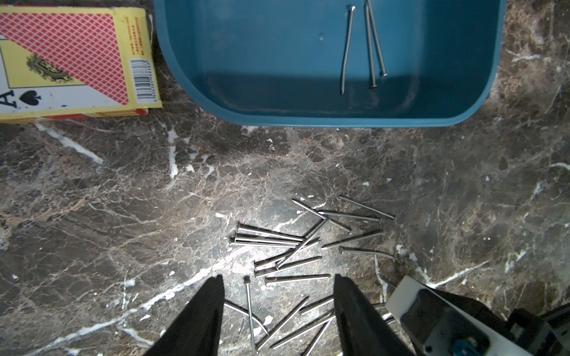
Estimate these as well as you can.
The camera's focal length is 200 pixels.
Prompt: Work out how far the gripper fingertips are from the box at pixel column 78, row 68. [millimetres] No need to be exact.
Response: 187 mm

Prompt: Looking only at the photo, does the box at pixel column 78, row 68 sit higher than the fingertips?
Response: yes

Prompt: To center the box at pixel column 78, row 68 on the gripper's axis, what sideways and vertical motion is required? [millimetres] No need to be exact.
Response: 139 mm left, 86 mm up

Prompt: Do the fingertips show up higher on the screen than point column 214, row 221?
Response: no

